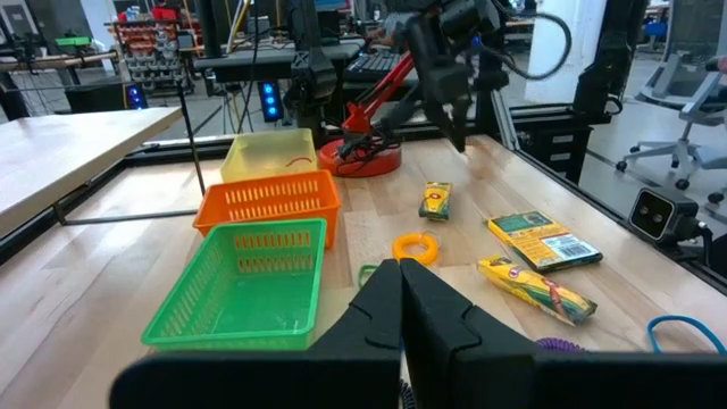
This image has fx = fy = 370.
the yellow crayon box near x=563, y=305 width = 2.5 cm
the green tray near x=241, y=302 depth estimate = 34.5 cm
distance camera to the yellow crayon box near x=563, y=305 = 29.1 cm
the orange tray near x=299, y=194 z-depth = 47.9 cm
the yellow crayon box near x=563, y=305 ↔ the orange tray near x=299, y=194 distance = 32.3 cm
